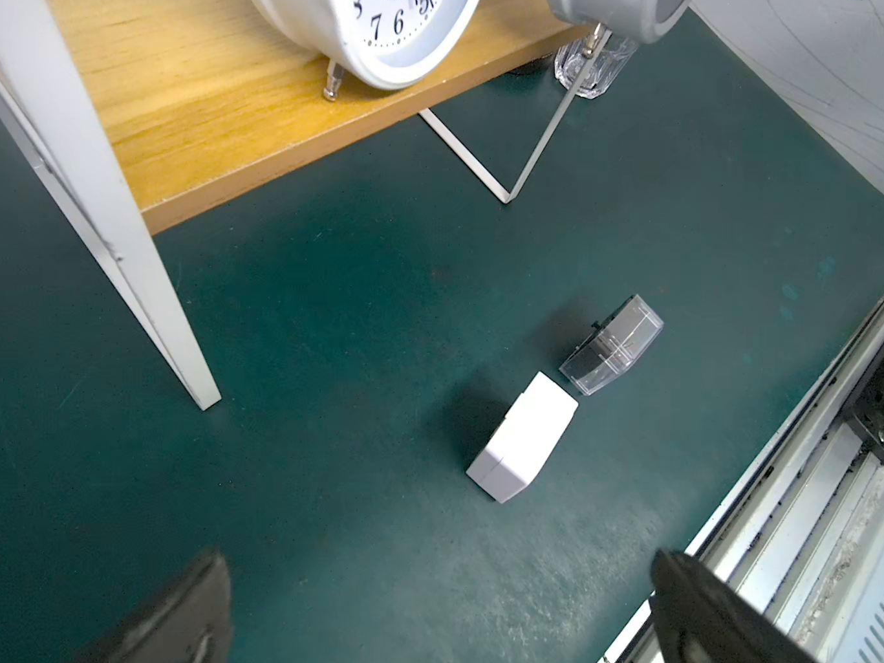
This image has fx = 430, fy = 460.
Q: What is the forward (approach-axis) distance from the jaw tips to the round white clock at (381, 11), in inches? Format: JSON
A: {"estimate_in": 4.5}
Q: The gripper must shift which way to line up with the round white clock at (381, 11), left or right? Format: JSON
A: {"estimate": "left"}
